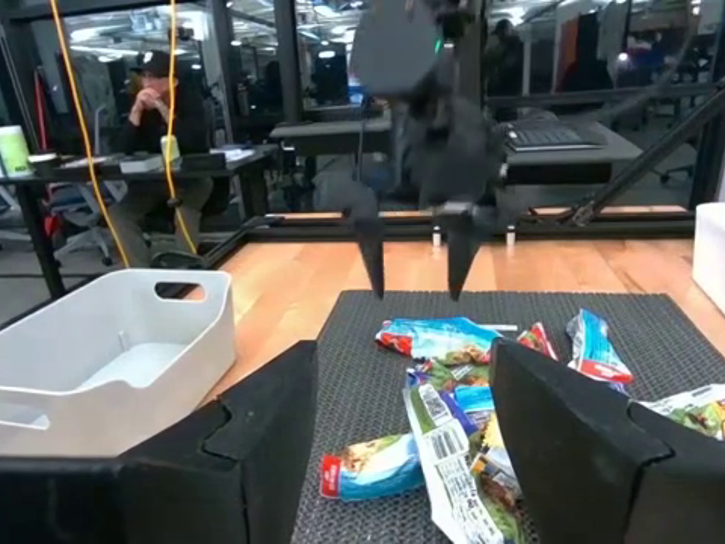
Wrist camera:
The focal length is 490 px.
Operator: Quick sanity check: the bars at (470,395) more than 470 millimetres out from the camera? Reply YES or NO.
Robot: NO
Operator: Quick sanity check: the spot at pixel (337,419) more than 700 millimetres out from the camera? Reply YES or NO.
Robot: NO
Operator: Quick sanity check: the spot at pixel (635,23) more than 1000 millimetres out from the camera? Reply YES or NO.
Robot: YES
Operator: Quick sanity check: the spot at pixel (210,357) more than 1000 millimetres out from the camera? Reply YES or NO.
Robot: NO
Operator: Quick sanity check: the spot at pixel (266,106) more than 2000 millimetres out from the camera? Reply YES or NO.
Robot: YES
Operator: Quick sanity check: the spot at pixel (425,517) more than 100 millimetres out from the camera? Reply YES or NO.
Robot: YES
